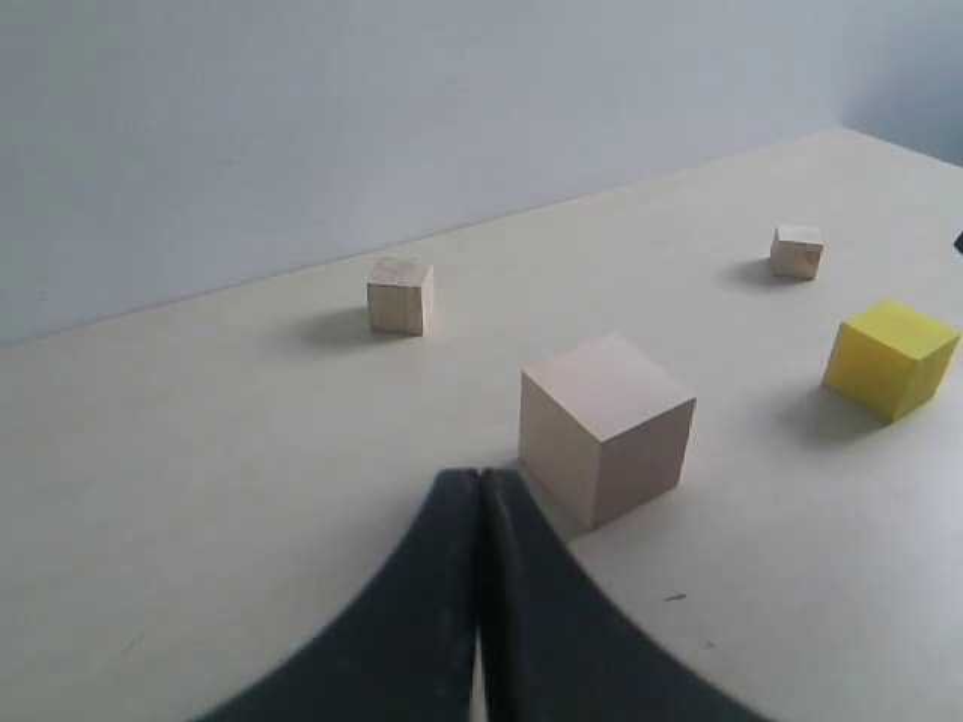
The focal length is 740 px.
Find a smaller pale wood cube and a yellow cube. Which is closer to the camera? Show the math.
Smaller pale wood cube: pixel (399, 285), depth ≈ 63.2 cm
Yellow cube: pixel (891, 354), depth ≈ 54.1 cm
Depths: 54.1 < 63.2
Closer to the camera: yellow cube
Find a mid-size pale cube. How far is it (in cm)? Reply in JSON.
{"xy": [607, 420], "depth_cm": 44.5}
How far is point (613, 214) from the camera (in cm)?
86.1
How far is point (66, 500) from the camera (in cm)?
50.2
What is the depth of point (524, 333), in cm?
66.0
